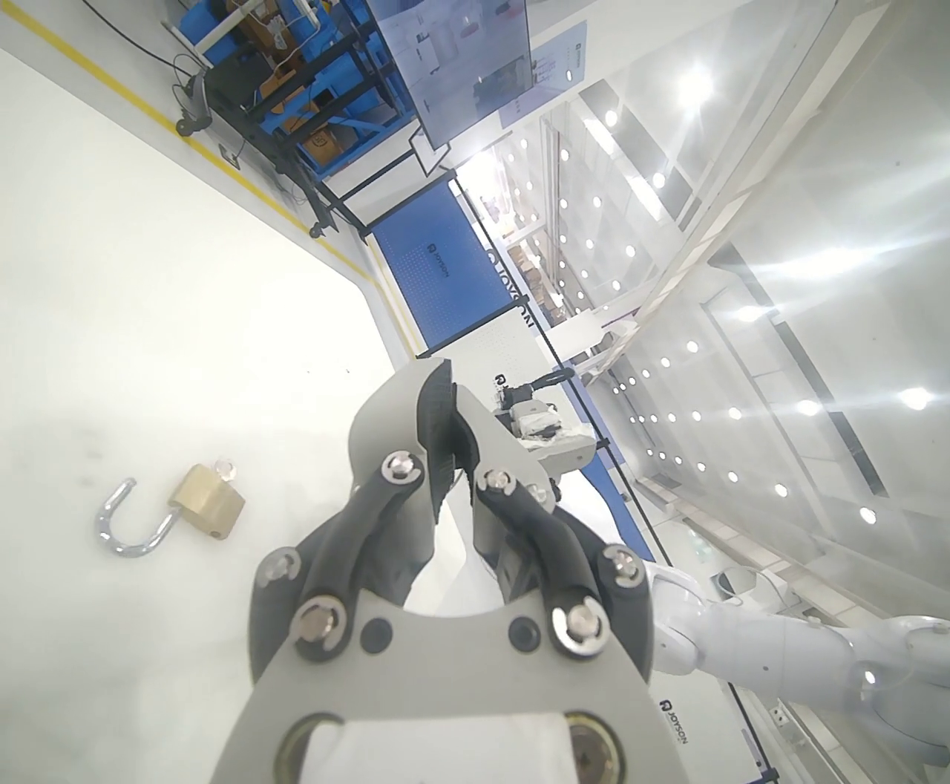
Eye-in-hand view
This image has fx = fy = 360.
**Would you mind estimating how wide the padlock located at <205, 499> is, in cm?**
~4.7 centimetres

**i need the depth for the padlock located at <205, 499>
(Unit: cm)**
~23.9 centimetres

